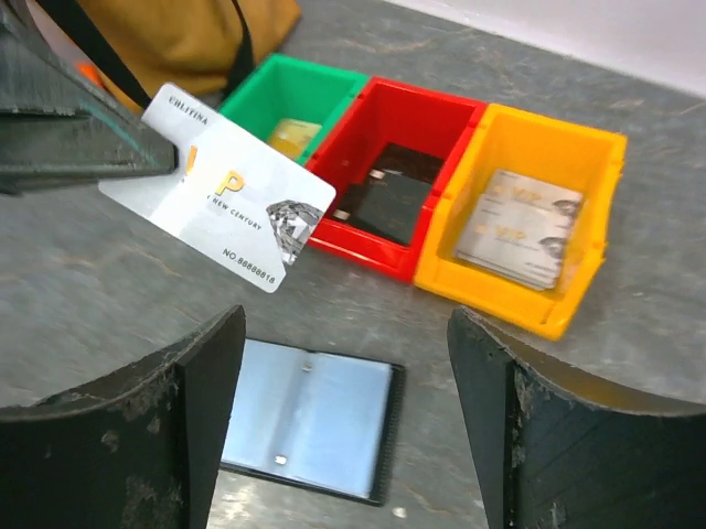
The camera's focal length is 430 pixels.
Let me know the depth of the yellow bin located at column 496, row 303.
Maybe 33.5cm.
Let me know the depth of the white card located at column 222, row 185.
Maybe 18.2cm.
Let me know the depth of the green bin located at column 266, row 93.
Maybe 46.9cm.
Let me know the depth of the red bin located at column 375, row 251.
Maybe 36.6cm.
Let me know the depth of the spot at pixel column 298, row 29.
Maybe 64.3cm.
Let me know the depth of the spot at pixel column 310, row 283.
Maybe 40.3cm.
